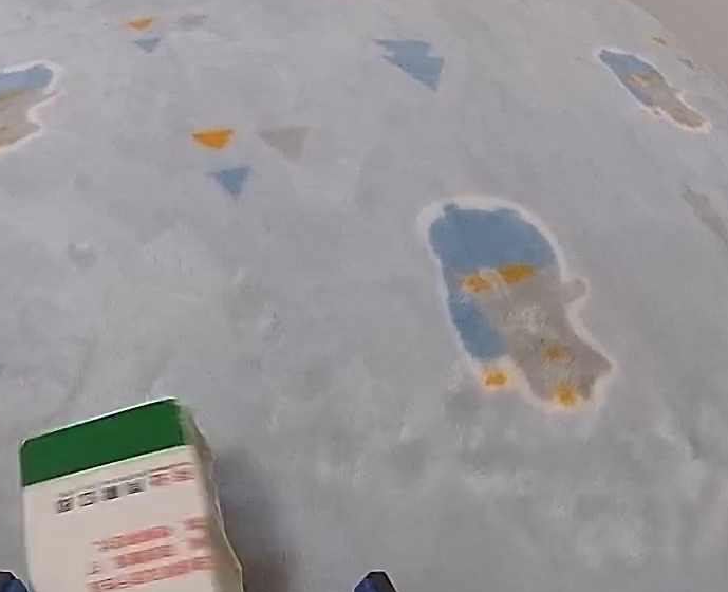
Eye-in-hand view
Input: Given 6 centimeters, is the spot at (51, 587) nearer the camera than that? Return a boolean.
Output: False
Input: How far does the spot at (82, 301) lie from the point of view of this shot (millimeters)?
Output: Approximately 180 millimeters
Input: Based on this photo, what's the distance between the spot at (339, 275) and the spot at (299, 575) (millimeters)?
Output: Approximately 94 millimeters
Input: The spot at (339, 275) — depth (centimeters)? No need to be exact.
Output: Approximately 20 centimeters
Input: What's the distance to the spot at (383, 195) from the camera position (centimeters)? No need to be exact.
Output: Approximately 23 centimeters
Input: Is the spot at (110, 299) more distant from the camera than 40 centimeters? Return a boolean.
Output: False
